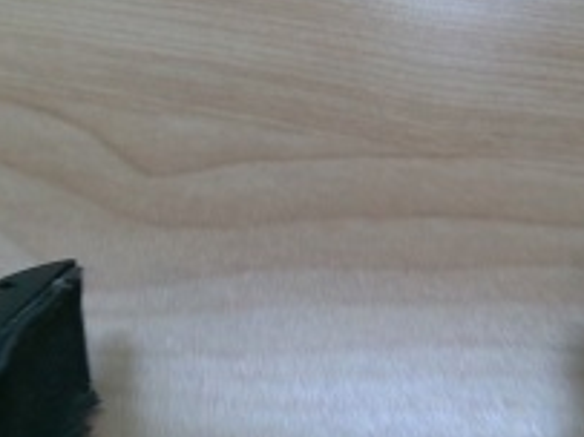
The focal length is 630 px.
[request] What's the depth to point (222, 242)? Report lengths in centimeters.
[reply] 11.4 centimeters.
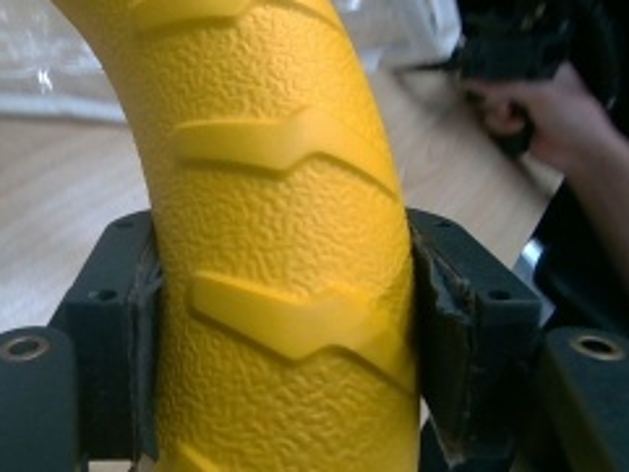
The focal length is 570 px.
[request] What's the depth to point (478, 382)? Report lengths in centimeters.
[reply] 8.1 centimeters.
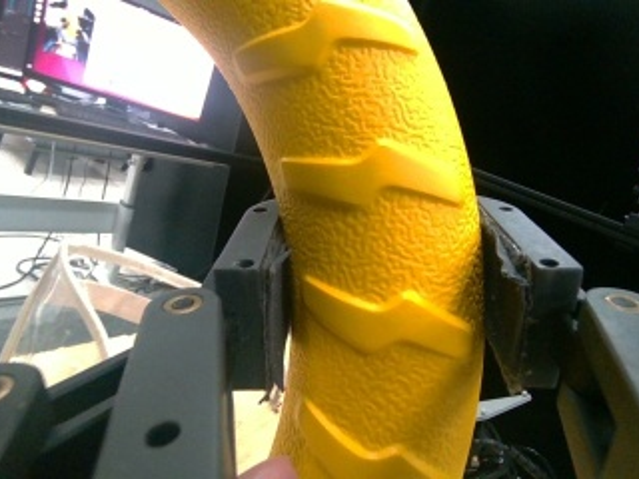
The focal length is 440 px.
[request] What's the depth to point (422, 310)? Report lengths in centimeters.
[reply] 8.2 centimeters.
